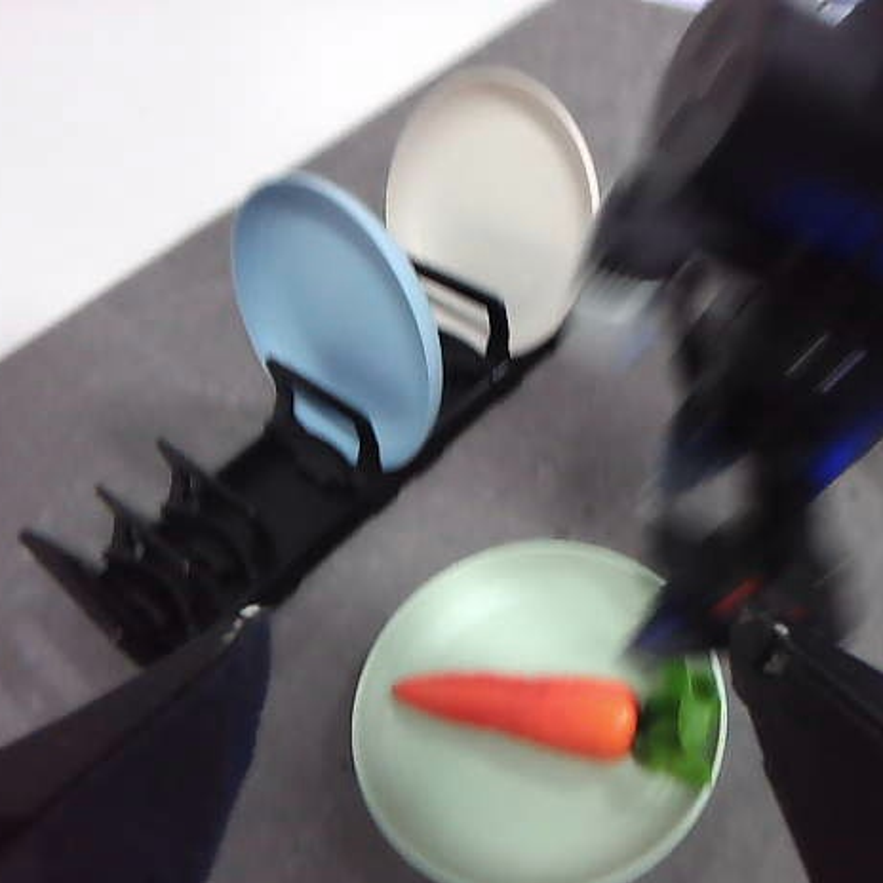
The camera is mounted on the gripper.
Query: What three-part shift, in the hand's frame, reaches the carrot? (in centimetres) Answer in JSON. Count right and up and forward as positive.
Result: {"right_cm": 4.0, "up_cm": -21.1, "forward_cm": 26.0}
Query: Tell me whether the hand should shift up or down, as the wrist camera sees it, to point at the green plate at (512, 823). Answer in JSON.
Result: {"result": "down"}
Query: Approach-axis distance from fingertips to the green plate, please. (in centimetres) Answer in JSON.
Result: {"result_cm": 23.8}
